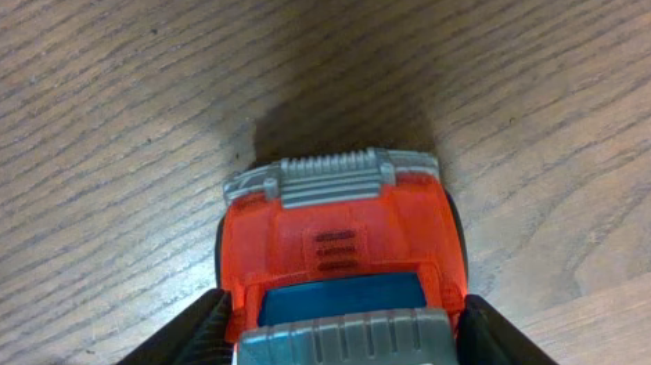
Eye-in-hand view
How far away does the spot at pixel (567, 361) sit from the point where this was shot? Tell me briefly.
Around 0.151 m.

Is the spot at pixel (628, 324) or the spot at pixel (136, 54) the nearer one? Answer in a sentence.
That would be the spot at pixel (136, 54).

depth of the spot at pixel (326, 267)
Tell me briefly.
Looks like 0.091 m.

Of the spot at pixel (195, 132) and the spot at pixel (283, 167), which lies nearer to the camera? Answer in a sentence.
The nearer one is the spot at pixel (283, 167).

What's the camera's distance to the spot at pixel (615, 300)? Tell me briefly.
Roughly 0.144 m.

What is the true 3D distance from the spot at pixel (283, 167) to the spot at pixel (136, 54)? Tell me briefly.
Roughly 0.059 m.

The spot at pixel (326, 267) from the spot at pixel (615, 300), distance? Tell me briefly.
Around 0.111 m, point to point.

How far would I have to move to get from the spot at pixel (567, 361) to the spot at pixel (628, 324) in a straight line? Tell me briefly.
Roughly 0.023 m.

